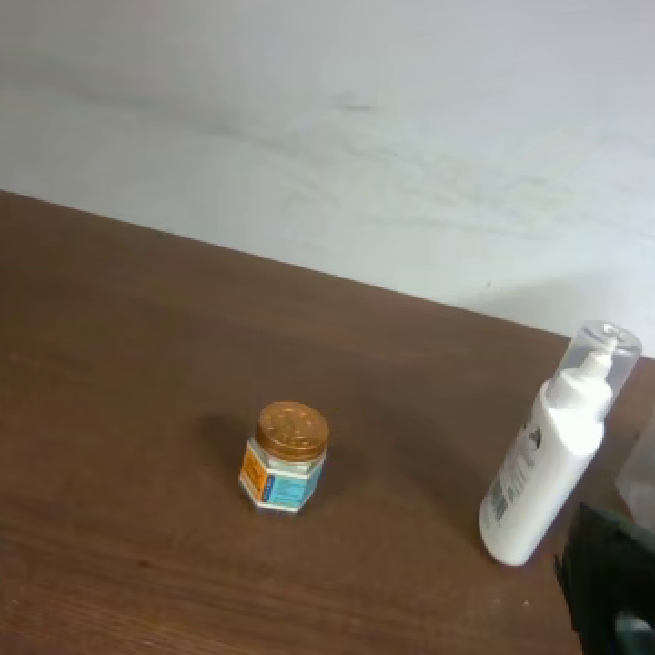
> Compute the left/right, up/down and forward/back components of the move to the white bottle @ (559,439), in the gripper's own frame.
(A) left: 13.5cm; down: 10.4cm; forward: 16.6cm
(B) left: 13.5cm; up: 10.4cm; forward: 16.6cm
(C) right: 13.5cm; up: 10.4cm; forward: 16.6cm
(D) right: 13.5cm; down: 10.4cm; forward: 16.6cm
D
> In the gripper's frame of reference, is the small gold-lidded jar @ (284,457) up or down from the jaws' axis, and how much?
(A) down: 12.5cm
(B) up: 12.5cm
A
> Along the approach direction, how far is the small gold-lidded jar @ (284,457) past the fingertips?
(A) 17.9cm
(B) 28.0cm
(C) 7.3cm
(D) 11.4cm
A
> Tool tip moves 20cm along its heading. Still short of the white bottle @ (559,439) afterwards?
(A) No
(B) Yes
A
